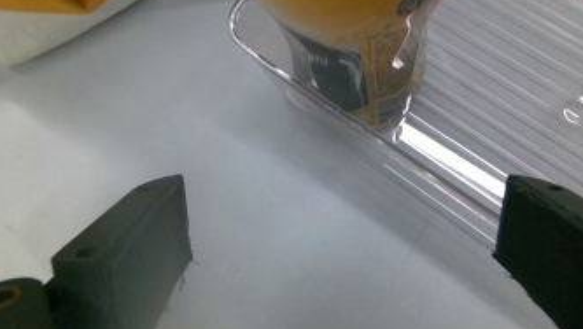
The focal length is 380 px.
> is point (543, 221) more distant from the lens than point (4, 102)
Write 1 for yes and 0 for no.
0
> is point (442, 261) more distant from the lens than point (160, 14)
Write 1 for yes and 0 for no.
0
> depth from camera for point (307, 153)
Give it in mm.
202 mm, roughly.
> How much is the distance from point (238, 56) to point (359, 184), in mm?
Roughly 99 mm in a straight line.
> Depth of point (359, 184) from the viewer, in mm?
That's 194 mm.
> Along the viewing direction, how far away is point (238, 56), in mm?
About 217 mm.
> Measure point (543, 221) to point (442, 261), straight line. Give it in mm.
110 mm
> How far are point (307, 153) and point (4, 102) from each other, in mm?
Around 194 mm.
